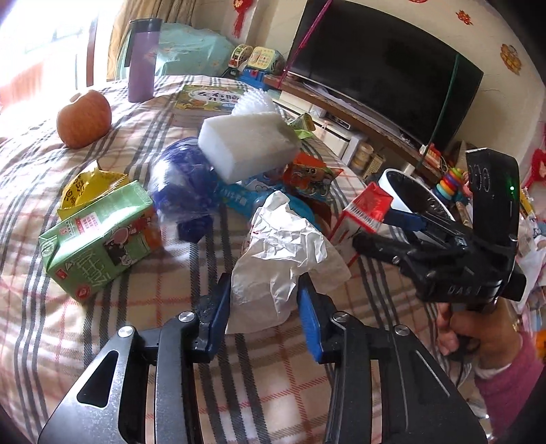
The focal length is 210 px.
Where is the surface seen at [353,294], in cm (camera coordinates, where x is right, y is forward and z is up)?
(8.1, 16.9, -6.2)

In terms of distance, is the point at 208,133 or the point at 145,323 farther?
the point at 208,133

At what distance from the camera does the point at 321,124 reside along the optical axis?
1110 mm

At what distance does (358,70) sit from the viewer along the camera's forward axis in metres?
0.960

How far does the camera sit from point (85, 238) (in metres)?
0.090

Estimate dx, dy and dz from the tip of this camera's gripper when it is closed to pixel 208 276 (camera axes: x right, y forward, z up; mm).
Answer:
(-38, 12, -2)

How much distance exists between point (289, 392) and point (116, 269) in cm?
14.0

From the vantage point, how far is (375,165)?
1091 mm

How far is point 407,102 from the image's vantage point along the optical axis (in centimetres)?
86.1

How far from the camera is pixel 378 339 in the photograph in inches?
2.58

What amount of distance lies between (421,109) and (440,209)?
96.9 cm

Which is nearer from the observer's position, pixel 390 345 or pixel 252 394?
pixel 390 345

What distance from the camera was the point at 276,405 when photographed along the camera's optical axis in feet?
0.304

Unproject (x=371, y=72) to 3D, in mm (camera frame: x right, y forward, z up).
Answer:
(666, 914, 931)

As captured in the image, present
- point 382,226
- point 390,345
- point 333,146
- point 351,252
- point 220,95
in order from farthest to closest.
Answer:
point 333,146 → point 220,95 → point 382,226 → point 351,252 → point 390,345

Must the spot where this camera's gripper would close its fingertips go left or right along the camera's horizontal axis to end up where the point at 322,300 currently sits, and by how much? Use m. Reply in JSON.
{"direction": "right", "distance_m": 0.028}

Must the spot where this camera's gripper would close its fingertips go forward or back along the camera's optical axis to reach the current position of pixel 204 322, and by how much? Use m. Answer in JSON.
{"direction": "back", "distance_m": 0.055}

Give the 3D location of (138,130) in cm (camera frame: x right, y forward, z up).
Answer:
(-18.3, 25.0, 13.8)

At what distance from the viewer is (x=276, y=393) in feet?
0.327

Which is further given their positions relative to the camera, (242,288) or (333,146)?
(333,146)

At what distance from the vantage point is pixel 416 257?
0.112 m

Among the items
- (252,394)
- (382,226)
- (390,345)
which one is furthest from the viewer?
(382,226)

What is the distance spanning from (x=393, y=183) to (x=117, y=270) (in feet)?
1.467

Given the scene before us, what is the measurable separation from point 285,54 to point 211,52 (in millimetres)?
594

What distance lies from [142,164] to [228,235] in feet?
0.450

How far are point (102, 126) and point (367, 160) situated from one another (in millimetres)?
1247

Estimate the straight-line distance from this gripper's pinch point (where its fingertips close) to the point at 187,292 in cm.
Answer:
5.2
